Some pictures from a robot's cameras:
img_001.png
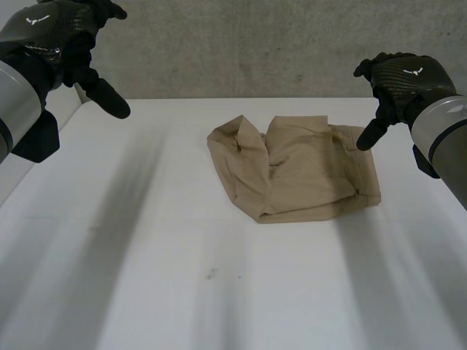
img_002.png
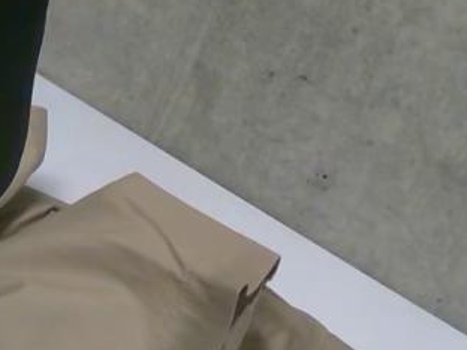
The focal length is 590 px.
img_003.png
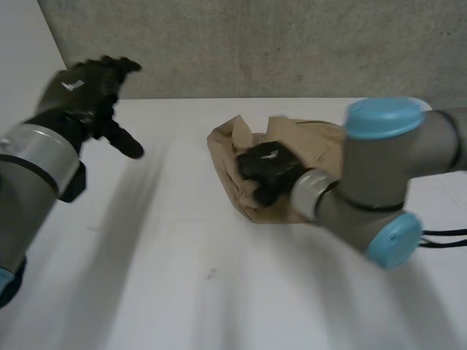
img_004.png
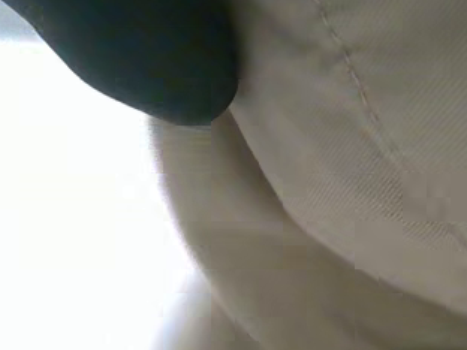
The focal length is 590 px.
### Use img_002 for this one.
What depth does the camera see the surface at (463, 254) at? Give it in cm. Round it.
65 centimeters

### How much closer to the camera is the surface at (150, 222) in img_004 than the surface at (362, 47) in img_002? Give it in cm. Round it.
23 centimeters

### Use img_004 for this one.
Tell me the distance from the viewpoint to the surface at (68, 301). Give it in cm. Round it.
36 centimeters

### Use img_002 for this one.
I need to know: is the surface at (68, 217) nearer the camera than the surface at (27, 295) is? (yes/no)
no

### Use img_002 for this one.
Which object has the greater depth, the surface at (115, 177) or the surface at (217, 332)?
the surface at (115, 177)

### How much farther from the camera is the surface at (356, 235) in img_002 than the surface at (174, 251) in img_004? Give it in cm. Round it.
30 centimeters

